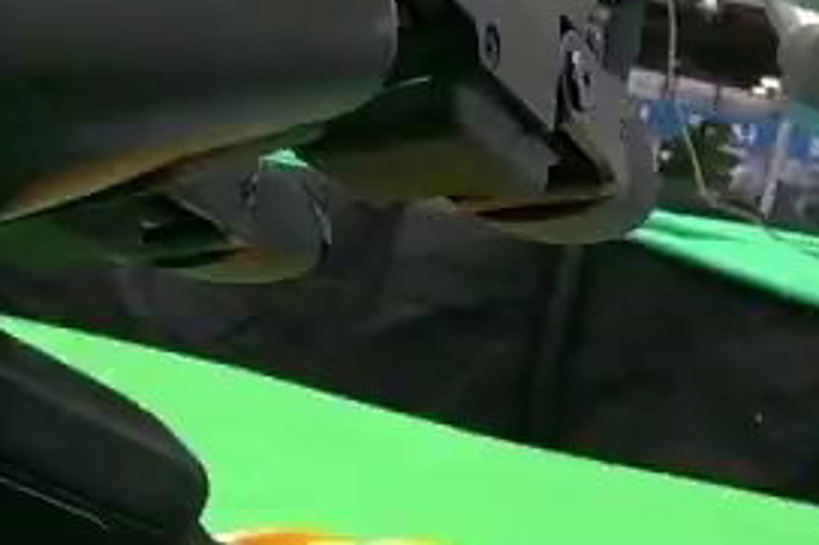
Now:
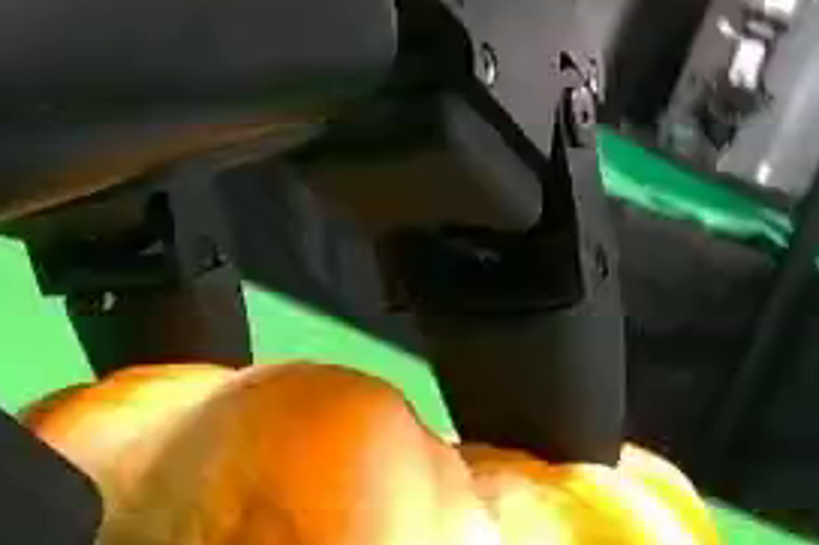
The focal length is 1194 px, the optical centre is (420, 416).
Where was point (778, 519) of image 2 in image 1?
[603, 452]
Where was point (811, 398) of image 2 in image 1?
[612, 340]
